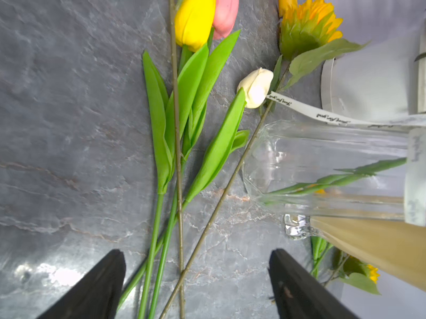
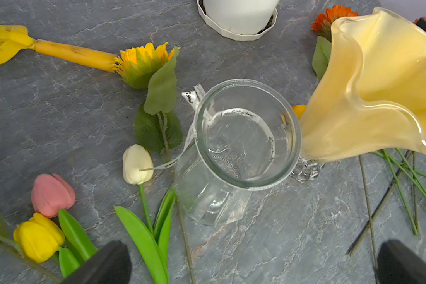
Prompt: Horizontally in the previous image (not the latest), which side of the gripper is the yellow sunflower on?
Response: Right.

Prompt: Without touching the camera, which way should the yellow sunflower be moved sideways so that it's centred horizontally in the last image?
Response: Right.

